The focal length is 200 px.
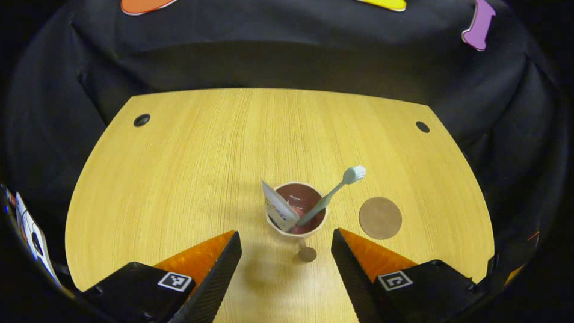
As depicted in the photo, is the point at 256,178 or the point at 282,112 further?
the point at 282,112

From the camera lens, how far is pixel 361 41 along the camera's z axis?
1.147 feet

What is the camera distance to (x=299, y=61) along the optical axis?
41.7 cm

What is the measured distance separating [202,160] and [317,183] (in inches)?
9.07

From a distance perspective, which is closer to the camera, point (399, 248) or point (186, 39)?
point (399, 248)

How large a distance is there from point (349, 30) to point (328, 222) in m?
0.465

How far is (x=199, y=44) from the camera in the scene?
0.350 m

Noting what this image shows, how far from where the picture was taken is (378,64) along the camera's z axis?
41.0cm

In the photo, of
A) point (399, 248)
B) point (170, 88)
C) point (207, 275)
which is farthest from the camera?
point (170, 88)

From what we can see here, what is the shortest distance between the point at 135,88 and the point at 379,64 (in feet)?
2.414

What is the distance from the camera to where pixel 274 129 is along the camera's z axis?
42.8cm

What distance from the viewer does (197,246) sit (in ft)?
0.363

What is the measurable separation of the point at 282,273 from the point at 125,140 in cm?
50.2

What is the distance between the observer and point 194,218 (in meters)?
0.285

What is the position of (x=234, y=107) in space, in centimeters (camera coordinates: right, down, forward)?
(-13.6, -15.6, 46.5)

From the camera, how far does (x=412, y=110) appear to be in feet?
1.804

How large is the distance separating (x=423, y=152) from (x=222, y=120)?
0.533 meters

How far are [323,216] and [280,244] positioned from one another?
11.2 centimetres

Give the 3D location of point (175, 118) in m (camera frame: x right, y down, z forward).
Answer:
(-0.289, -0.126, 0.429)

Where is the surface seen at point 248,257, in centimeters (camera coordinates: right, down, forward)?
(-5.8, 16.6, 25.6)

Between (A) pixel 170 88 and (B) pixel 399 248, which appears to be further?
(A) pixel 170 88

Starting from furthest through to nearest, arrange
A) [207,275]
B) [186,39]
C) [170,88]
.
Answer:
1. [170,88]
2. [186,39]
3. [207,275]

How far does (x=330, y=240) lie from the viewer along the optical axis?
0.284 meters
